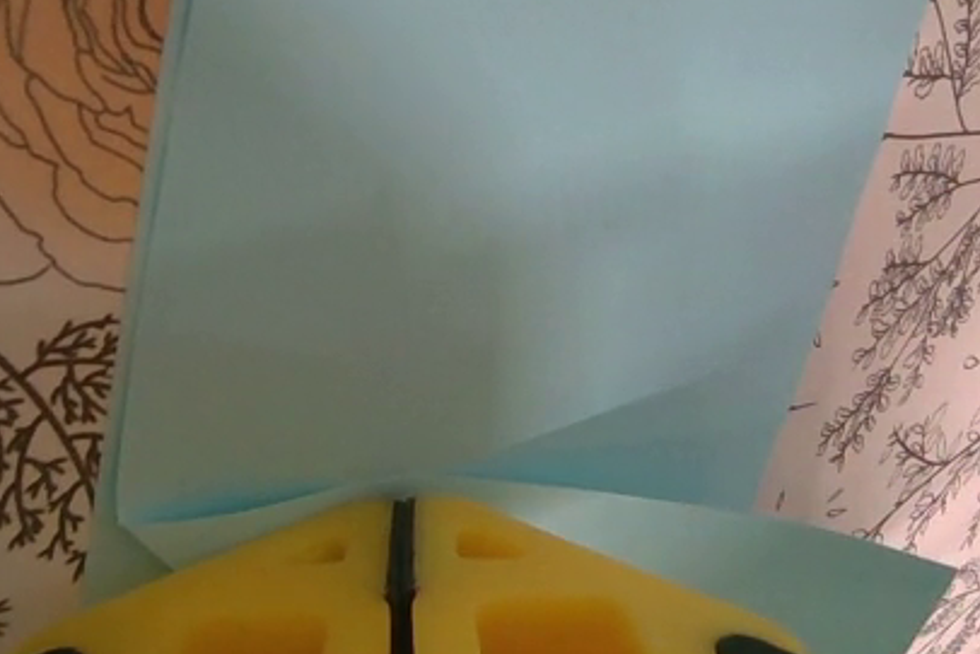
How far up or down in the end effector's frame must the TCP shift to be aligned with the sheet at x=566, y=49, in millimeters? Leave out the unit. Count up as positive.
47

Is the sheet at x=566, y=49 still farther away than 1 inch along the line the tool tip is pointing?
nope

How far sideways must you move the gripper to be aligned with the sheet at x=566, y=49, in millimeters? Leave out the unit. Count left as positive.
-15

